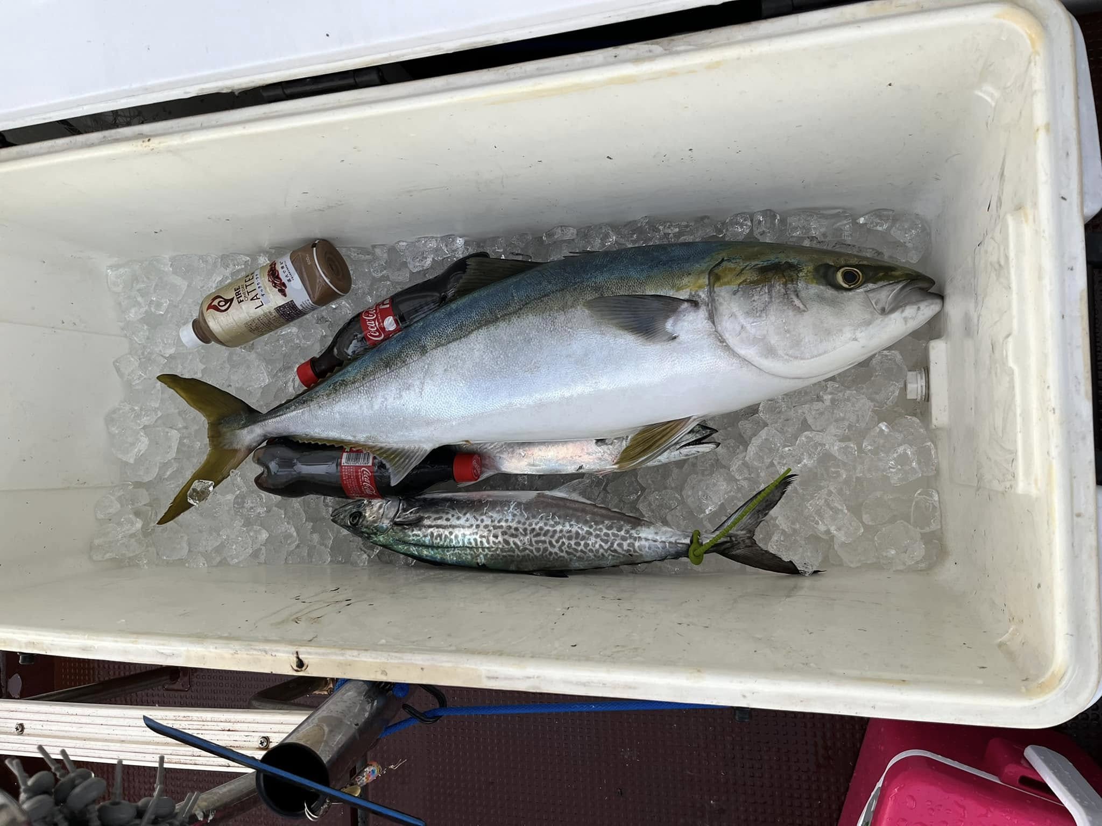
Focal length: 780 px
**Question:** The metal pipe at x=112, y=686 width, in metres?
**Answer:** 0.02 m

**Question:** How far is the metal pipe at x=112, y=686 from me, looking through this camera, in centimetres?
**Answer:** 88 cm.

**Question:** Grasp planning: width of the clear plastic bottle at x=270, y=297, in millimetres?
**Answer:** 64 mm, roughly.

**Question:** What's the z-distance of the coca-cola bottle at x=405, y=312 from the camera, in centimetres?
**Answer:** It's 80 cm away.

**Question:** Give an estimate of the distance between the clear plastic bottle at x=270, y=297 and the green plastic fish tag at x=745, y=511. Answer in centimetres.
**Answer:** Around 52 cm, point to point.

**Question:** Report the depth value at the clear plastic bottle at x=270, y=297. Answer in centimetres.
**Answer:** The camera is 81 cm from the clear plastic bottle at x=270, y=297.

